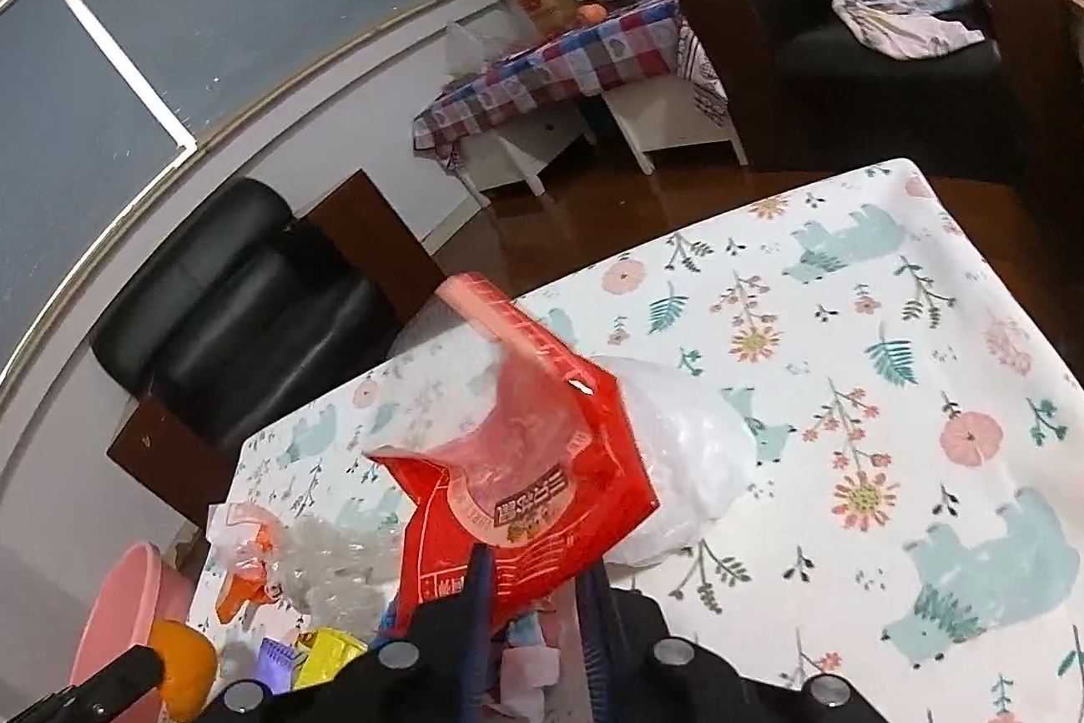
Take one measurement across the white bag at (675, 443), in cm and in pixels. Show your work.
Physical size ~ 5.7 cm
Opposite edges: (670, 368), (684, 548)
Apparent size = sqrt((684 - 670)**2 + (548 - 368)**2) = 181 px
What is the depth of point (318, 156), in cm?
159.9
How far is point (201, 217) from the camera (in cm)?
130.6
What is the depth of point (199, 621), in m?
0.283
